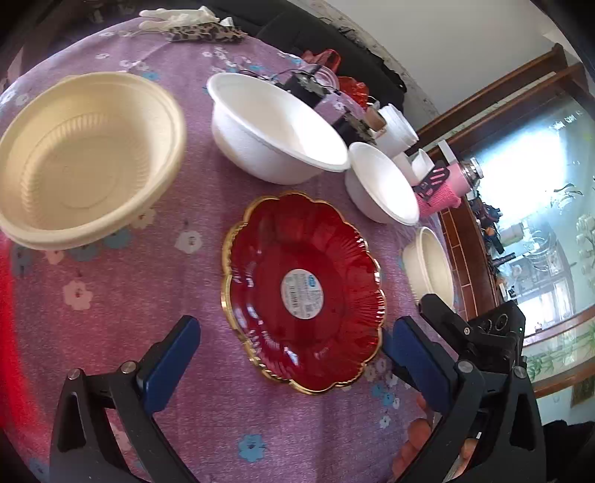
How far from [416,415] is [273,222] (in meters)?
0.33

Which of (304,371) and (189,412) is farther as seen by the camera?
(304,371)

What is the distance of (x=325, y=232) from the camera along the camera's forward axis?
0.22 metres

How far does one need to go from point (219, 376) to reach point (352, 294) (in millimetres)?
149

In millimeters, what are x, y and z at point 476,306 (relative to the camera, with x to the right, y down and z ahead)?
(815, 254, 781)

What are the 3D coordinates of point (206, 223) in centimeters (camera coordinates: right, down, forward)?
(-6.8, -2.0, 16.0)

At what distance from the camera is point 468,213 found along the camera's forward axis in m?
0.89

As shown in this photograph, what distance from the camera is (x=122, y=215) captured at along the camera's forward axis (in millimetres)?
83

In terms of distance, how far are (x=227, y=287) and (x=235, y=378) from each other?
65mm

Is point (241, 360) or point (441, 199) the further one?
point (441, 199)

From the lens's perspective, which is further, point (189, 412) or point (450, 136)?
point (450, 136)

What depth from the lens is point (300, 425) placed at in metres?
0.14

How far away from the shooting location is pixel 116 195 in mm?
121

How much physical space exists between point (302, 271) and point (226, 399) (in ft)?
0.40

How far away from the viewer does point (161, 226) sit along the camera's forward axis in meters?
0.14

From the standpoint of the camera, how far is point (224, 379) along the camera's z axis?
128 millimetres

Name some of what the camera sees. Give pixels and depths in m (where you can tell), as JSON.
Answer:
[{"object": "large cream bowl", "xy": [86, 156]}, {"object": "pink-sleeved bottle", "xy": [444, 189], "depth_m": 0.375}, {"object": "red gold-rimmed plate", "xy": [303, 290], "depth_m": 0.194}, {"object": "large white bowl", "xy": [273, 128], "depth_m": 0.233}, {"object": "leopard-print cloth", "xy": [206, 33]}]

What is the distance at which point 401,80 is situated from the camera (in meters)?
1.13
